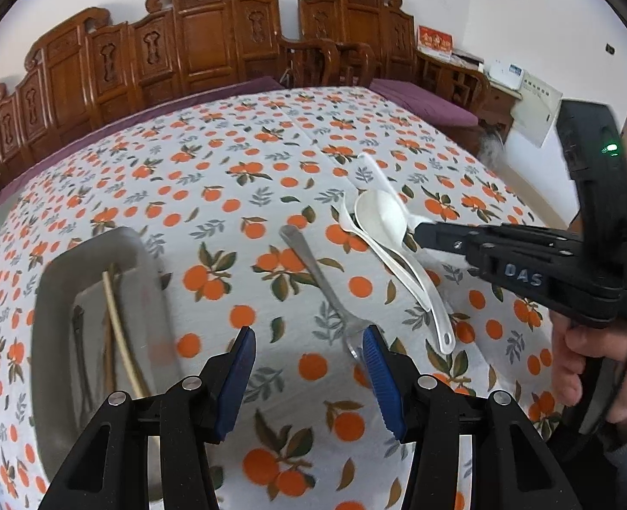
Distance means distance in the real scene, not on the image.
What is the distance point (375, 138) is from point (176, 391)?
450 mm

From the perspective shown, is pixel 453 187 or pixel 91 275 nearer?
pixel 91 275

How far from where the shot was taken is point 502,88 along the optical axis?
0.997 meters

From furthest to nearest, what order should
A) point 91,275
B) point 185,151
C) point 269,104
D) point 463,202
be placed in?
point 269,104 > point 185,151 > point 463,202 > point 91,275

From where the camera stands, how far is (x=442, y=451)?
1.82 inches

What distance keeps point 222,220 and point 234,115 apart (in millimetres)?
321

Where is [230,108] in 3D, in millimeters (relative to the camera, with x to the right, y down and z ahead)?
(-180, -322, 494)

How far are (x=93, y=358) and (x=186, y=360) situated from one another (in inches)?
3.83

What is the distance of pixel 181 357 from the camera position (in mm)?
173

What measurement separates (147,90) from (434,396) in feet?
4.445

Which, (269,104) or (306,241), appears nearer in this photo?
(306,241)

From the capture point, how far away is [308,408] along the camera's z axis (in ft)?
0.520

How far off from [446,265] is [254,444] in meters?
0.233

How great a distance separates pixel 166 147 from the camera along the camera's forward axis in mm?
382

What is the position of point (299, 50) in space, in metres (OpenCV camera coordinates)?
(-0.048, -0.766, 0.773)

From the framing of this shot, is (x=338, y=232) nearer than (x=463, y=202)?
Yes

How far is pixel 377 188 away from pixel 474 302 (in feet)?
0.586

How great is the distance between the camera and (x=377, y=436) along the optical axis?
5.74 inches

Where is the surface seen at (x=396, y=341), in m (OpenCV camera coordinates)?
(0.066, 0.068, 0.193)

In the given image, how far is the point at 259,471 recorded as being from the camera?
12.7 cm

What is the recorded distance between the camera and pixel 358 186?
0.316m

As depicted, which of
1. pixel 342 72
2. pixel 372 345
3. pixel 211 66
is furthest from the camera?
pixel 211 66

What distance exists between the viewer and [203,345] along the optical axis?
0.595 ft
